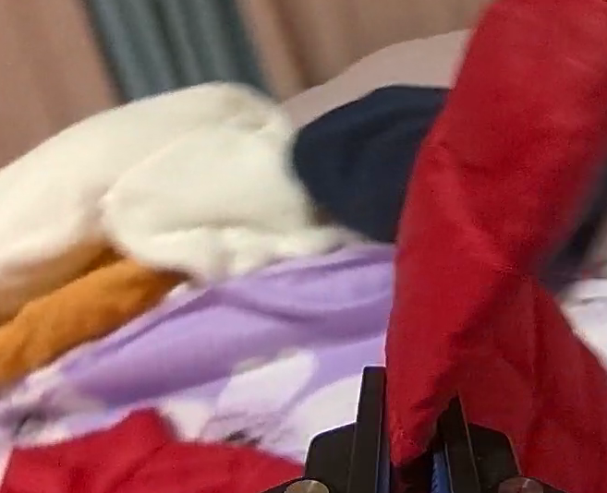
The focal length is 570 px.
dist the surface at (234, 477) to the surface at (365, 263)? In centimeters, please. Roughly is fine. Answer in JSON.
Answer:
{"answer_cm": 21}
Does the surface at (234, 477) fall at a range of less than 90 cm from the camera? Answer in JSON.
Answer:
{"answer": true}
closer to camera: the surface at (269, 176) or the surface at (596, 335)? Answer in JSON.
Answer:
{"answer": "surface at (596, 335)"}
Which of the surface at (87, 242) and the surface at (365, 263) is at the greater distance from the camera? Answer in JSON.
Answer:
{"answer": "surface at (87, 242)"}
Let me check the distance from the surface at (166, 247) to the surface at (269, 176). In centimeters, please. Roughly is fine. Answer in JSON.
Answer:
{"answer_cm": 13}
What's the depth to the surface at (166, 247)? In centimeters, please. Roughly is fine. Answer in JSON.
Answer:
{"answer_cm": 56}
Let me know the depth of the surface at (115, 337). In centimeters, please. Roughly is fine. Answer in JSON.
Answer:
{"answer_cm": 55}
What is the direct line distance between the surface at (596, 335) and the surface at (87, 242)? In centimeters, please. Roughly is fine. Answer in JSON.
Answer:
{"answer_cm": 50}
